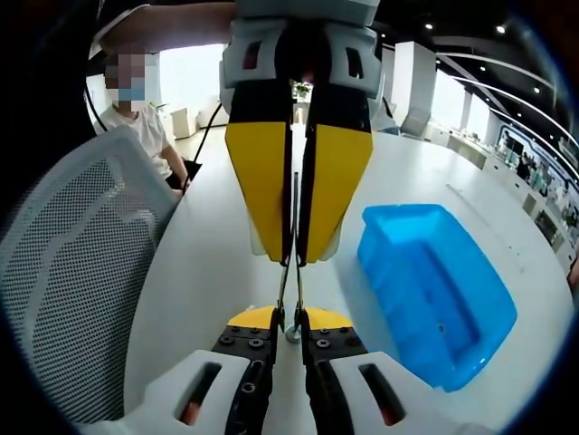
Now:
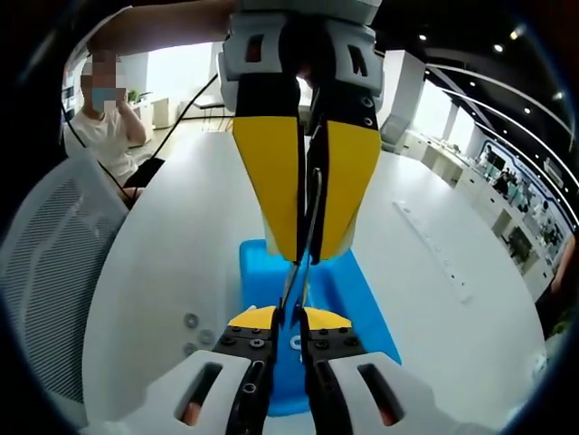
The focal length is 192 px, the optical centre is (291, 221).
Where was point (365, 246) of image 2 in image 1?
hidden
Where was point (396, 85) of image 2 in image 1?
[411, 77]
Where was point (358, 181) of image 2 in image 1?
moved
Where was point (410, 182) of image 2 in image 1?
[451, 167]
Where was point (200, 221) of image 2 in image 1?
hidden
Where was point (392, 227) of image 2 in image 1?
[455, 205]
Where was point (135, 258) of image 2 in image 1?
[201, 248]
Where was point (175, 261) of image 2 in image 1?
hidden
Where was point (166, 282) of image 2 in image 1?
[255, 272]
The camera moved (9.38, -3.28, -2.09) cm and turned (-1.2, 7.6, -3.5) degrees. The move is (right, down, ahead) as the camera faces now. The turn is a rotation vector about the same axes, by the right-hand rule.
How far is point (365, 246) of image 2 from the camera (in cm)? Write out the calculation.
Same point in image 1: hidden, so can't triangulate
Depth by eye ≈ 29.3 cm
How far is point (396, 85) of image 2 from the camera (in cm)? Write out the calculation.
Same point in image 1: (411, 77)
Lens distortion: too large to triangulate
Depth by eye ≈ 265.6 cm
